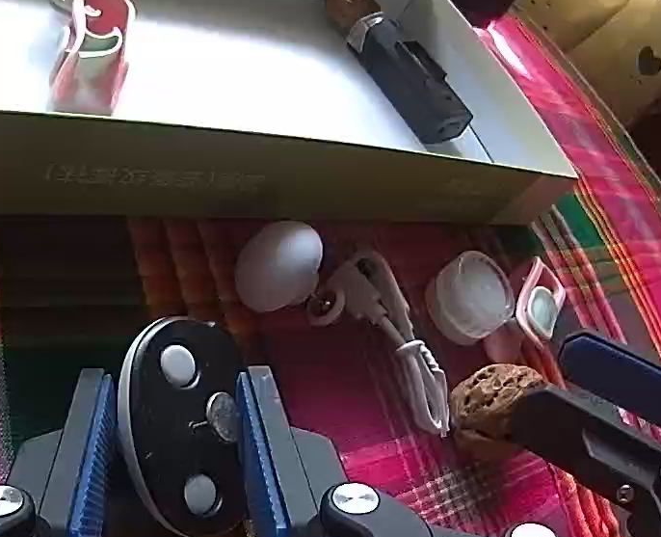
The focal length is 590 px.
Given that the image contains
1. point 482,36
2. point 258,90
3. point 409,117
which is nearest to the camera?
point 258,90

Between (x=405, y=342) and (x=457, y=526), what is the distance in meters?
0.06

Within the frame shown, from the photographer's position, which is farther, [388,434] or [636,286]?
[636,286]

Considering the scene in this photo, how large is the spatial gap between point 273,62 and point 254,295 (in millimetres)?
124

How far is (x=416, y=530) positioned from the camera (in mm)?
78

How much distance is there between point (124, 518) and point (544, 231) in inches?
9.29

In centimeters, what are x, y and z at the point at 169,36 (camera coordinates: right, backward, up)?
(-5.8, -20.7, 8.8)

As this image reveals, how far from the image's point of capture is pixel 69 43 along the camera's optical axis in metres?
0.15

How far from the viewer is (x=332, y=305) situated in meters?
0.17

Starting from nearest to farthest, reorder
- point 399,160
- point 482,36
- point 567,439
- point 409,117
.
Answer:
point 567,439, point 399,160, point 409,117, point 482,36

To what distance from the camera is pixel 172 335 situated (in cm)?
11.7

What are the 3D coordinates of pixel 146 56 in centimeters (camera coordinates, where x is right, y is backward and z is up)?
(-6.3, -19.3, 7.5)

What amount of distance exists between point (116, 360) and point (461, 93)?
233 millimetres

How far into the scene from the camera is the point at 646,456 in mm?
131

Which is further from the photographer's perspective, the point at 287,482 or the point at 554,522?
the point at 554,522

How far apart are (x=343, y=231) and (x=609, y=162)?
30.9cm

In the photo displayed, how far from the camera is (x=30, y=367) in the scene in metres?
0.12

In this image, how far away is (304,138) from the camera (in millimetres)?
151

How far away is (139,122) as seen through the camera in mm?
122

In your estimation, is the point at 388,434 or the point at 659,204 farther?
the point at 659,204

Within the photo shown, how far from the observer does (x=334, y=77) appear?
25.1 centimetres

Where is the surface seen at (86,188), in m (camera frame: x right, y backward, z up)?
(-0.058, -0.134, 0.019)

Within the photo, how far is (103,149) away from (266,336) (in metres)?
0.07
